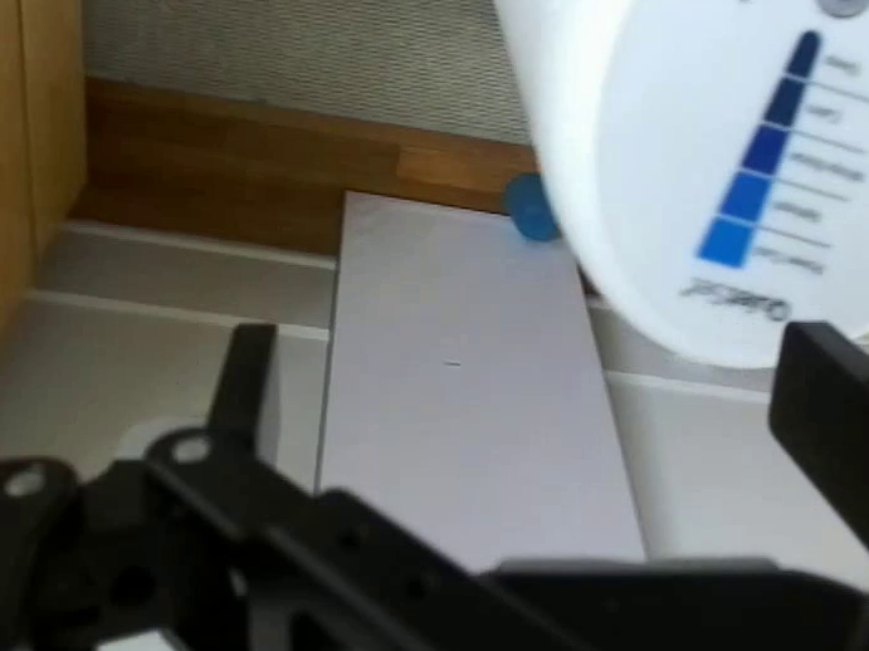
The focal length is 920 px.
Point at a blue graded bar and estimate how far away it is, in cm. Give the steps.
Position in the image: (727, 243)
Edge pixels: (719, 264), (803, 34)
Size in pixels = sqrt((803 - 719)**2 + (264 - 34)**2) = 245 px
True size ~ 6.0 cm
Distance from the camera = focal length * true size / size in pixels = 920 * 6.0 / 245 = 22.5 cm
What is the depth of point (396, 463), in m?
0.974
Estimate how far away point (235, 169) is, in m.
1.317
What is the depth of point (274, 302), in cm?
128.7
